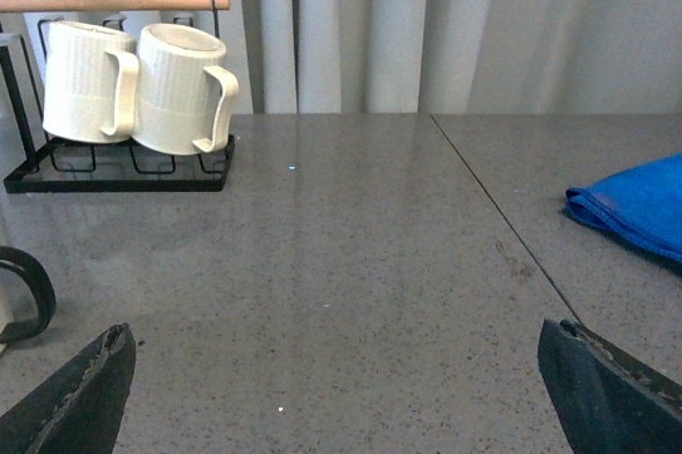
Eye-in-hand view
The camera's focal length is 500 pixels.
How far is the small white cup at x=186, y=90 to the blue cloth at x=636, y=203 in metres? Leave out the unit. 0.402
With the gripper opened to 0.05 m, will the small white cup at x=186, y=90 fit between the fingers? No.
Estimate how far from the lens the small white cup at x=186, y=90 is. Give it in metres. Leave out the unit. 0.433
